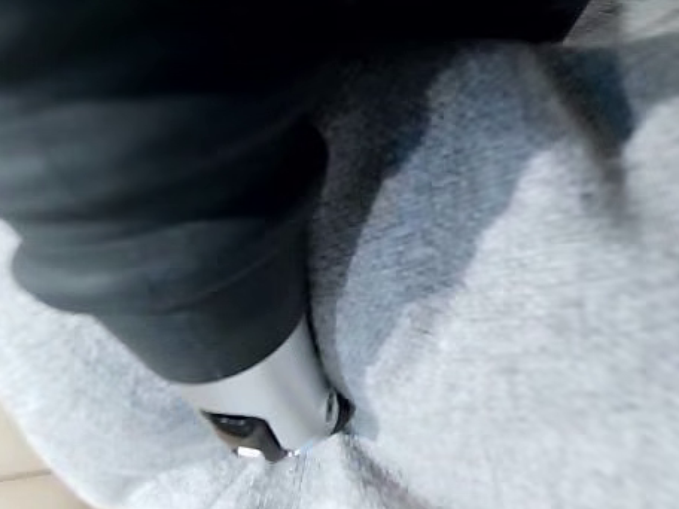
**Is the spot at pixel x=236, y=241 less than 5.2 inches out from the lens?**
yes

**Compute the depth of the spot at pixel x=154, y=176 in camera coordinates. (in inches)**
Approximately 2.1 inches.

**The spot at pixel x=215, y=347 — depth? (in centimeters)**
Close to 7.5 centimeters.

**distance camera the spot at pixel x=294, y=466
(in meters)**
The camera is 0.093 meters from the spot at pixel x=294, y=466.

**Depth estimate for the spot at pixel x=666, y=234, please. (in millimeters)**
Maybe 73 millimeters.

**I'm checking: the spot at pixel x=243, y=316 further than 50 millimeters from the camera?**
yes

